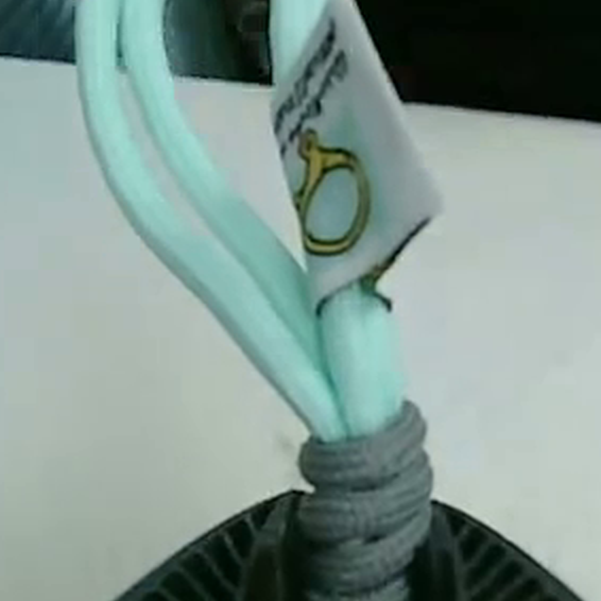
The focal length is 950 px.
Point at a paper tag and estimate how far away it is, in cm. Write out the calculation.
Pixel: (362, 185)
Edge pixels: (322, 19), (382, 273)
Size in the image = sqrt((382 - 322)^2 + (273 - 19)^2) = 261 px
True size: about 3.2 cm
Depth = focal length * true size / size in the image = 950 * 3.2 / 261 = 11.6 cm
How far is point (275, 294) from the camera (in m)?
0.128
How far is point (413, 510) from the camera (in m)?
0.128
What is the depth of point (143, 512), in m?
0.375
